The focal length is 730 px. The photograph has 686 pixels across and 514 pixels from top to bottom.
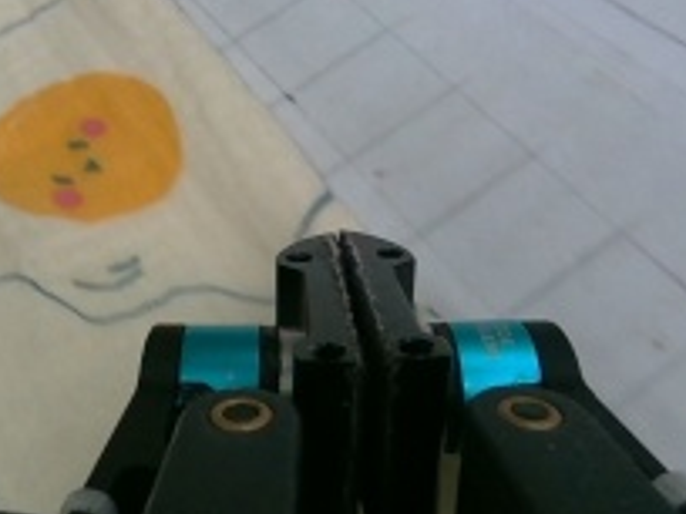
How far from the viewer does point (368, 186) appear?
0.417 ft

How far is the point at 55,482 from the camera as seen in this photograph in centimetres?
10.6

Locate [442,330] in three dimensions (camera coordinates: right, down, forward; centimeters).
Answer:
(1.1, 0.8, 8.5)

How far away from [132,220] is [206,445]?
72mm

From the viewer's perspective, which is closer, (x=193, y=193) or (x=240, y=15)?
(x=193, y=193)

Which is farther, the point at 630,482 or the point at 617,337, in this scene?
the point at 617,337

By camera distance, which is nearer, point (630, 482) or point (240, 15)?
point (630, 482)

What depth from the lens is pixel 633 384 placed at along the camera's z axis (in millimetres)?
107

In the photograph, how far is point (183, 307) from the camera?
11.9 centimetres

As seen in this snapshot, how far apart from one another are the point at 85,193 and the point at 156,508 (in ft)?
0.283

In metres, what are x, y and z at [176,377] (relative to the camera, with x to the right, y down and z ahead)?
(-0.019, 0.014, 0.080)

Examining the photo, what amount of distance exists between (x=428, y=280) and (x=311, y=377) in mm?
47

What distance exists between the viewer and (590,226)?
119 mm

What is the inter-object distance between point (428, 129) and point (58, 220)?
0.223 ft

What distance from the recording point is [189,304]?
11.8 centimetres

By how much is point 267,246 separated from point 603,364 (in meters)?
0.054

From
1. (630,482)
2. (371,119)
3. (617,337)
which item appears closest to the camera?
(630,482)

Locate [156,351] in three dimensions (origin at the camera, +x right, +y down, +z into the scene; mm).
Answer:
(-22, 11, 82)

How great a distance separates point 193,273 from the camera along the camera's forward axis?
122mm

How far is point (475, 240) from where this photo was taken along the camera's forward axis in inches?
4.74

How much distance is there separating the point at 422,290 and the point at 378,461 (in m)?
0.043

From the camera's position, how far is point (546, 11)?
5.55 inches

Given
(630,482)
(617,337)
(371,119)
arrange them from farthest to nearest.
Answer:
1. (371,119)
2. (617,337)
3. (630,482)
